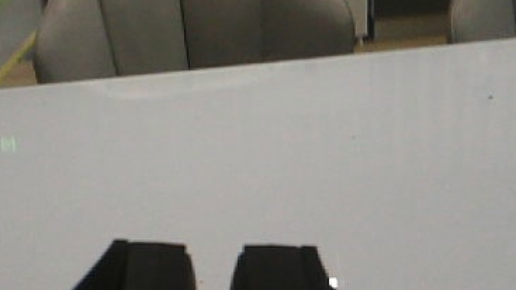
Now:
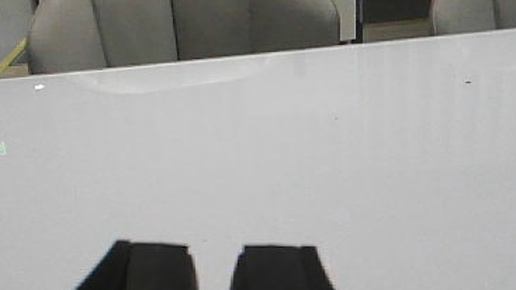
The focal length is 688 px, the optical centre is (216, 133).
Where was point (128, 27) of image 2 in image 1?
[137, 30]
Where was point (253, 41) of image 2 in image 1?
[265, 44]
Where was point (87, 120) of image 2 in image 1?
[95, 134]
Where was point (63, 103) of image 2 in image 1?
[71, 114]
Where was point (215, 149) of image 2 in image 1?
[227, 169]
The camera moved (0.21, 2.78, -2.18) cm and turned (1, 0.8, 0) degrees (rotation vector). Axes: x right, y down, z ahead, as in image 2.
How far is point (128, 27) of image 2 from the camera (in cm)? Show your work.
Same point in image 1: (137, 30)
Lens distortion: small
Without the rotation = (137, 30) rotated by (-1, -0.8, 0) degrees = (127, 42)
Parallax in y = 42 - 27 = 15 px
Pixels from centre = 42 - 133 = -91 px
Depth = (focal length * move down - pixels from centre * move ahead) / parallax = (688 * 2.78 - (-91) * (-2.18)) / 15 = (1912.64 - 198.38) / 15 = 1714.26 / 15 = 114.3 cm
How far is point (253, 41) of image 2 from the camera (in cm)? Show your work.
Same point in image 1: (265, 44)
Lens distortion: small
Without the rotation = (265, 44) rotated by (-1, -0.8, 0) degrees = (255, 56)
Parallax in y = 56 - 41 = 15 px
Pixels from centre = 56 - 133 = -77 px
Depth = (focal length * move down - pixels from centre * move ahead) / parallax = (688 * 2.78 - (-77) * (-2.18)) / 15 = (1912.64 - 167.86) / 15 = 1744.78 / 15 = 116.3 cm
